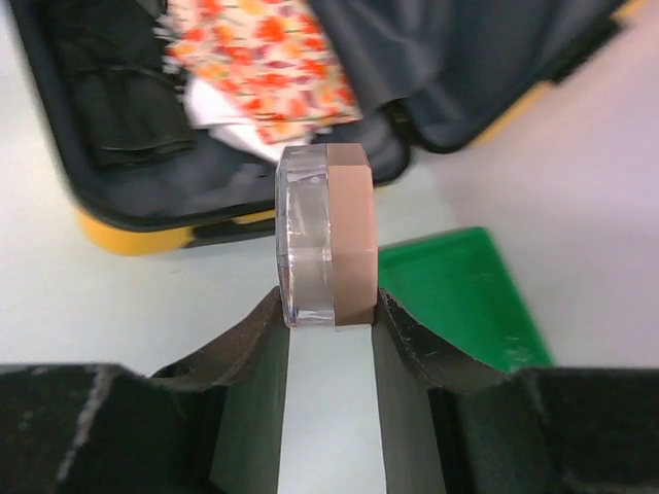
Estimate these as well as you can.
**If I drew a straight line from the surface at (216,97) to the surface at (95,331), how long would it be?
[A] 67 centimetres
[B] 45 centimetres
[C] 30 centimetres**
C

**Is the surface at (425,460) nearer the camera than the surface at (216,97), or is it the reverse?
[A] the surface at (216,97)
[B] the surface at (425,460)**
B

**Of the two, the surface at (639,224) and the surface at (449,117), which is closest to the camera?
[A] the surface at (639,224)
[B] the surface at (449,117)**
A

